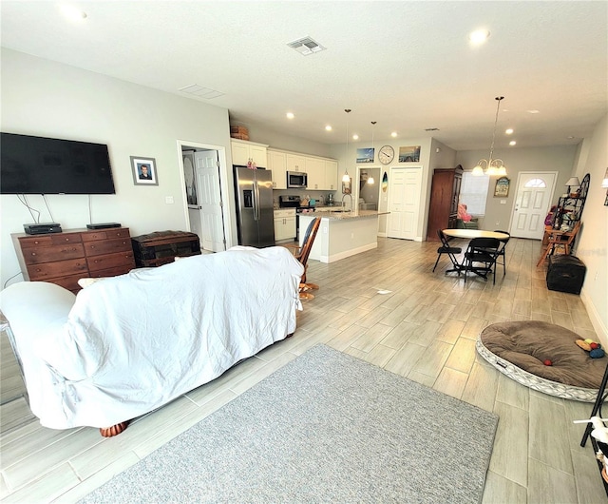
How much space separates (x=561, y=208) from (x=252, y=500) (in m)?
8.50

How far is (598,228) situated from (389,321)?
11.5 feet

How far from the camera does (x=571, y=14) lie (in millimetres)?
2158

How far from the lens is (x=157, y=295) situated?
1.69 metres

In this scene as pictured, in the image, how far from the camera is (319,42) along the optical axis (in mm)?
2656

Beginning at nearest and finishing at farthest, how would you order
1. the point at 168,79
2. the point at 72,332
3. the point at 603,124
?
1. the point at 72,332
2. the point at 168,79
3. the point at 603,124

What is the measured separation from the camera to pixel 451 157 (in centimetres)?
927

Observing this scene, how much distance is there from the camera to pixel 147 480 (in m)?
1.37

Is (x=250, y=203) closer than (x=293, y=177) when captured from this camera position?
Yes

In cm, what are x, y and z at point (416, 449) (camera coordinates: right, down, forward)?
(65, 114, 154)

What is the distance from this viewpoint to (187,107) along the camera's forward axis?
4.47 metres

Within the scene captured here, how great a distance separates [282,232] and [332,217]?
7.81 ft

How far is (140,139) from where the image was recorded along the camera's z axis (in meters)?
4.00

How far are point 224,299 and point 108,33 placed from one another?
2.85 metres

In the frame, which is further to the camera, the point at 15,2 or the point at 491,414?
the point at 15,2

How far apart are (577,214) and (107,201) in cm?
891

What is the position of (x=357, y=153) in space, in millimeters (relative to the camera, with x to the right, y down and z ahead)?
(1701, -3116, 8430)

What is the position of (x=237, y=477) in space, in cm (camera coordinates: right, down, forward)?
(-35, 117, 138)

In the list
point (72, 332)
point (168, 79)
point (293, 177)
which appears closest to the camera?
point (72, 332)

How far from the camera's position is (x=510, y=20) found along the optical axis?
7.37ft

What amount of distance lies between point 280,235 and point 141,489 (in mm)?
6144

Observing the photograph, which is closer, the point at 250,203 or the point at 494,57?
the point at 494,57

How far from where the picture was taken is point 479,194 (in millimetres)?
9523
